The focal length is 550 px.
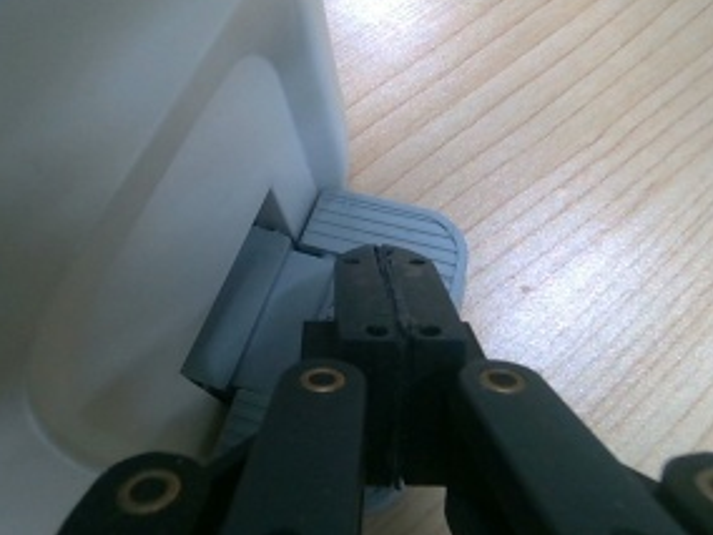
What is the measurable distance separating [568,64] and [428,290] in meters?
0.107

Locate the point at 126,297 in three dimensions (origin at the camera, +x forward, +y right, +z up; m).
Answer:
(0.074, -0.032, -0.004)

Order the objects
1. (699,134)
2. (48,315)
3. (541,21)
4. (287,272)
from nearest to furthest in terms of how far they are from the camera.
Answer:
(48,315) < (287,272) < (699,134) < (541,21)

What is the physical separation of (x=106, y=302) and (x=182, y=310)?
23 millimetres

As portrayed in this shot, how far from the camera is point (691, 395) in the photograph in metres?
0.116

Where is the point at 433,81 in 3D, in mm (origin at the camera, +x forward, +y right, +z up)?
(166, 23, 56)

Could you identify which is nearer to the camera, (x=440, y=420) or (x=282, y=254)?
(x=440, y=420)

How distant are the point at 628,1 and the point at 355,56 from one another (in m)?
0.084

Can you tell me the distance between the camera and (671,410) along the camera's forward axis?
115mm

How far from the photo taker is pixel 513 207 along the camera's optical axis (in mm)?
142

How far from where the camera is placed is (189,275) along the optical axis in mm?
90

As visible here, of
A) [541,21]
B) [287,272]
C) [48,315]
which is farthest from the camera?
[541,21]

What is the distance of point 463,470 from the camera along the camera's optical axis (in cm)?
7.3

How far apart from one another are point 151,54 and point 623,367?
0.110 m

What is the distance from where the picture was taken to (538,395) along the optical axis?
0.069 m

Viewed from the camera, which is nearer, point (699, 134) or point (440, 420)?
point (440, 420)

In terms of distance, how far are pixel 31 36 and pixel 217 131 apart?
0.038m

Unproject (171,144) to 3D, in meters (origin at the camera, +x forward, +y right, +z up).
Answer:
(0.073, -0.025, 0.017)

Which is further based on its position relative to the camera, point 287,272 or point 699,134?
point 699,134

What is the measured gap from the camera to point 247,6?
7.9 centimetres

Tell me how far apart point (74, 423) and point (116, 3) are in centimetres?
5.2

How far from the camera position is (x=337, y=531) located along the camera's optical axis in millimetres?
47

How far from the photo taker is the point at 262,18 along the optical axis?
0.278ft
